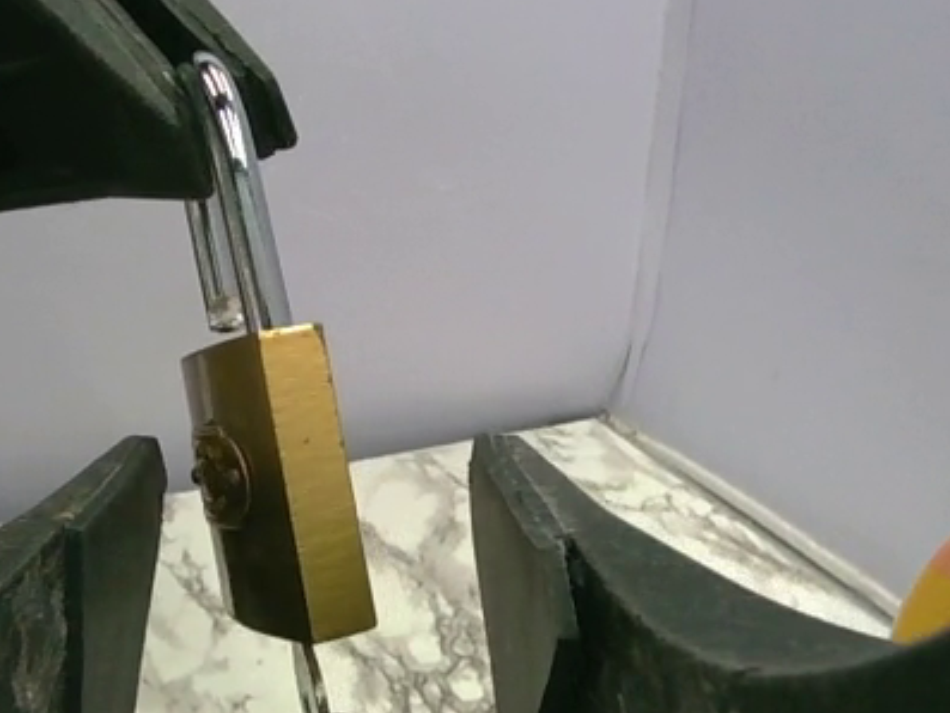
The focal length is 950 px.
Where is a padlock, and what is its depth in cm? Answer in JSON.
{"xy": [269, 443], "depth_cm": 11.9}
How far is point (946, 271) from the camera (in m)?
0.700
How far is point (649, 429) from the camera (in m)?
1.007
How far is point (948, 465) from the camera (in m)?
0.714
